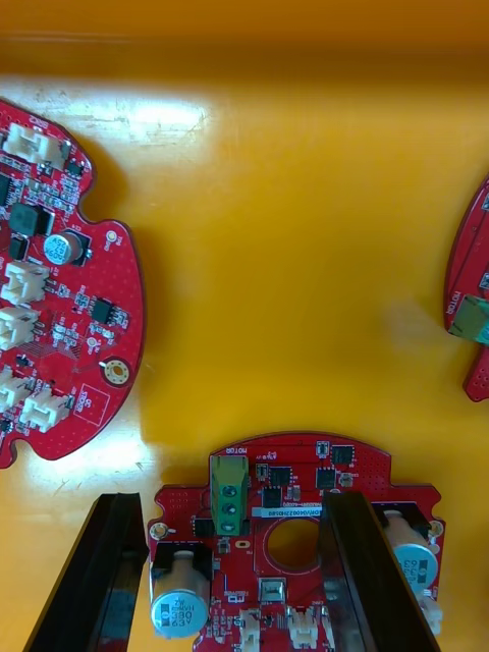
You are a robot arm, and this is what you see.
1. Which is closer to the camera if you compare the round red circuit board at (306,474) and the point at (424,109)?
Options: the round red circuit board at (306,474) | the point at (424,109)
the point at (424,109)
2. Depth reading at the point at (239,285)?
Options: 103 mm | 58 mm | 181 mm
103 mm
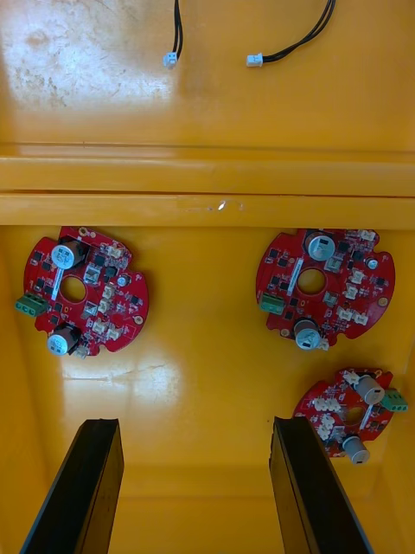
3. Which is closer to the camera if you compare the point at (259,131) and the yellow bin at (208,389)?
Options: the point at (259,131) | the yellow bin at (208,389)
the point at (259,131)
4. Depth reading at the point at (311,278)?
Options: 236 mm | 474 mm
236 mm
